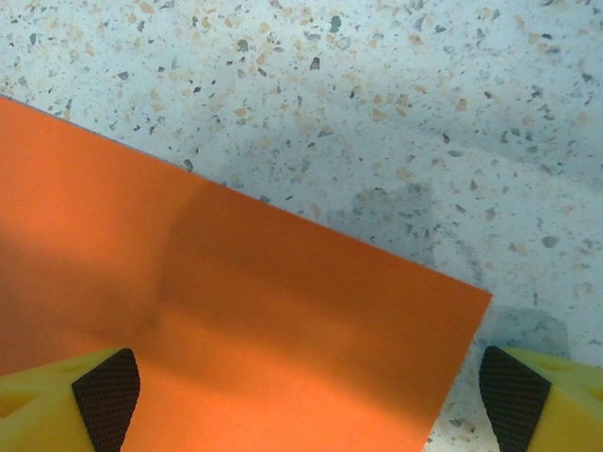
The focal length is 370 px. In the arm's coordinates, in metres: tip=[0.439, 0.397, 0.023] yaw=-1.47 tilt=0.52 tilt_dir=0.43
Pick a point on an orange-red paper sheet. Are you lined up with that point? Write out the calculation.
Orange-red paper sheet: at (281, 334)
Spot straight below the gripper: (314, 355)
Error right in the image ≈ -0.009 m
Error up in the image ≈ 0.006 m
Image right, in the arm's axes = (cos(yaw), sin(yaw)) = (cos(-1.47), sin(-1.47)) = (0.101, -0.995)
Image up, in the arm's axes = (-sin(yaw), cos(yaw)) = (0.995, 0.101)
Move = error right * image right + error up * image up = -0.009 * (0.101, -0.995) + 0.006 * (0.995, 0.101) = (0.005, 0.010) m
Goal = tip + move = (0.439, 0.397) + (0.005, 0.010) = (0.444, 0.407) m
Distance to move = sqrt(0.005^2 + 0.010^2) = 0.011 m
Lined up (within 0.02 m)? 0.011 < 0.02, so yes
